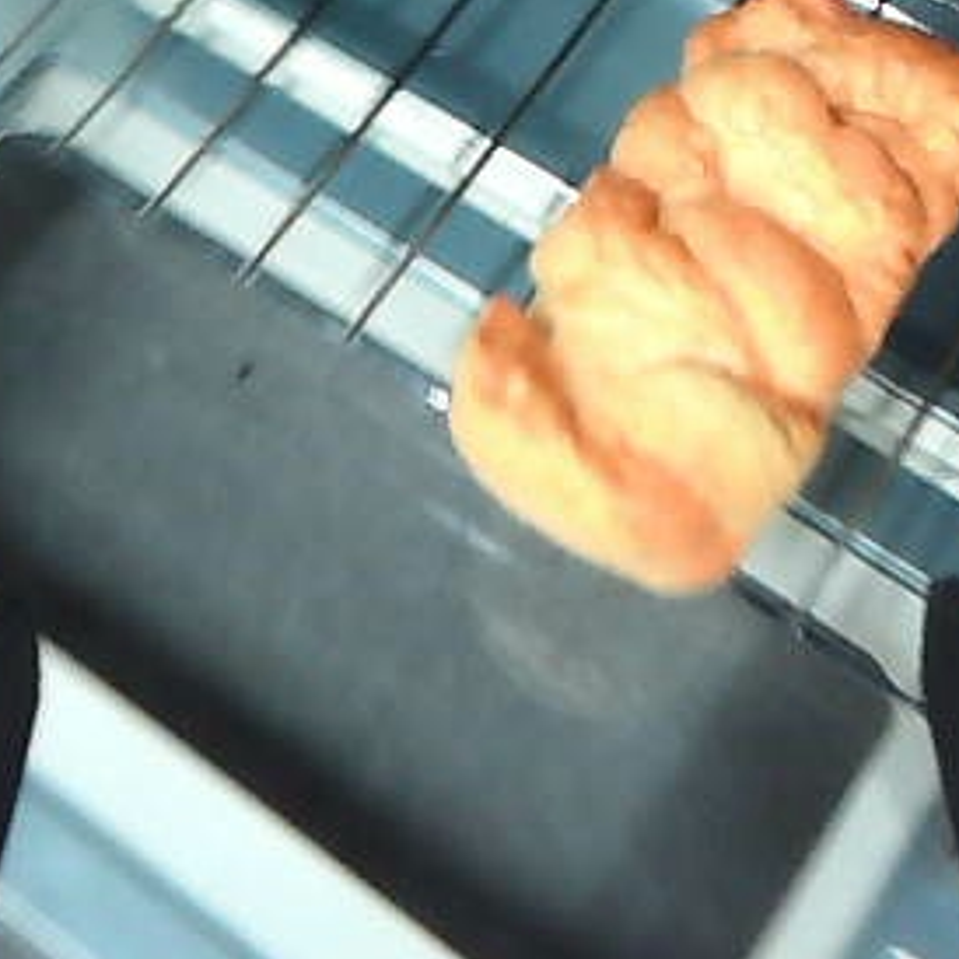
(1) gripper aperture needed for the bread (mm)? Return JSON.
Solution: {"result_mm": 50}
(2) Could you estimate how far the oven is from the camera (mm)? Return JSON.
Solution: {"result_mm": 325}
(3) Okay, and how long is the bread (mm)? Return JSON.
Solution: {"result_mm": 96}
